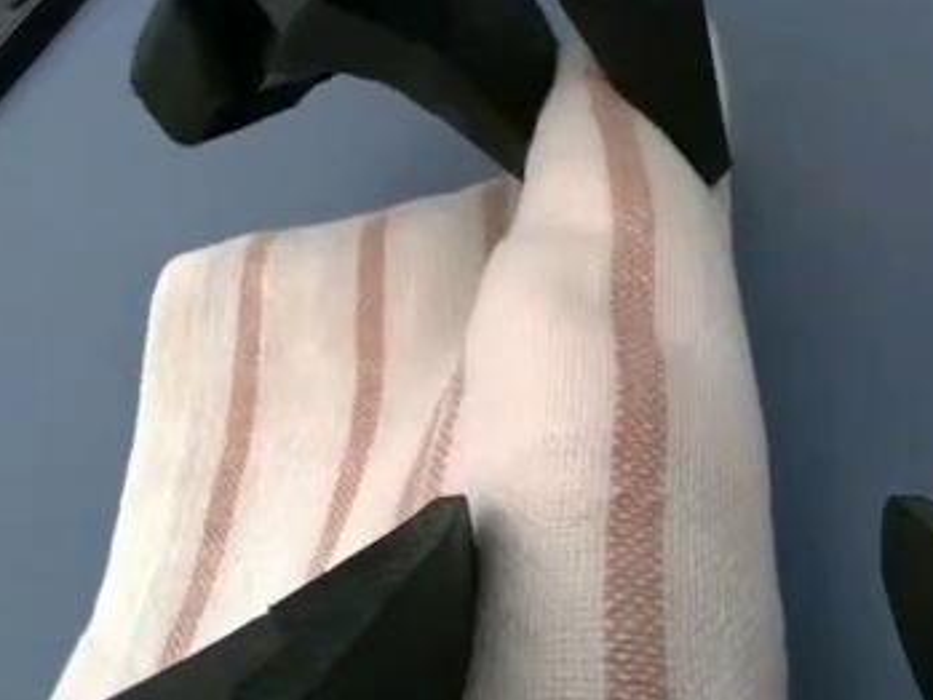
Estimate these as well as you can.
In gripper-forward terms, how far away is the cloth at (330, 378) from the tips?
9.0 centimetres

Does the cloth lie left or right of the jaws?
left

